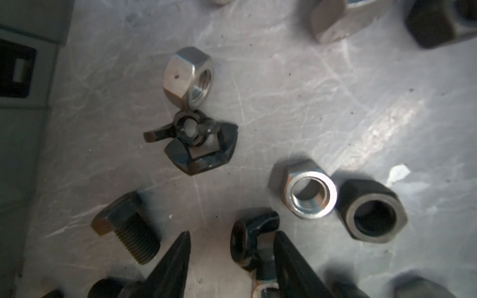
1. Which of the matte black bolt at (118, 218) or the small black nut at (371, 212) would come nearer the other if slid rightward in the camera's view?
The matte black bolt
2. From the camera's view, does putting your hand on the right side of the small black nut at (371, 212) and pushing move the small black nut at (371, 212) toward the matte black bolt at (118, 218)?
Yes
